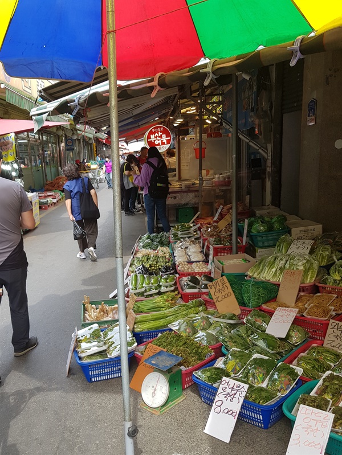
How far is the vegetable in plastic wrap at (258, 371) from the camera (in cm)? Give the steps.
Opposite edges: (267, 358), (249, 384)
Actual size ≈ 26.4 cm
Size in the image = √((267 − 249)² + (384 − 358)²) = 32 px
Focal length ≈ 360 px
Distance = focal length × actual size ÷ size in the image = 360 × 26.4 ÷ 32 = 297.0 cm
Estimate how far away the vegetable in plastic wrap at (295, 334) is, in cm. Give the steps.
Opposite edges: (289, 328), (307, 338)
Actual size ≈ 19.8 cm
Size in the image = √((307 − 289)² + (338 − 328)²) = 21 px
Distance = focal length × actual size ÷ size in the image = 360 × 19.8 ÷ 21 = 339.4 cm
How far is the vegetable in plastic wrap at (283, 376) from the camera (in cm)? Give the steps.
Opposite edges: (290, 365), (275, 393)
Actual size ≈ 25.2 cm
Size in the image = √((290 − 275)² + (393 − 365)²) = 32 px
Distance = focal length × actual size ÷ size in the image = 360 × 25.2 ÷ 32 = 283.5 cm
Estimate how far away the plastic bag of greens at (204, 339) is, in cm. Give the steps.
Opposite edges: (196, 333), (217, 343)
Actual size ≈ 23.7 cm
Size in the image = √((217 − 196)² + (343 − 333)²) = 23 px
Distance = focal length × actual size ÷ size in the image = 360 × 23.7 ÷ 23 = 371.0 cm
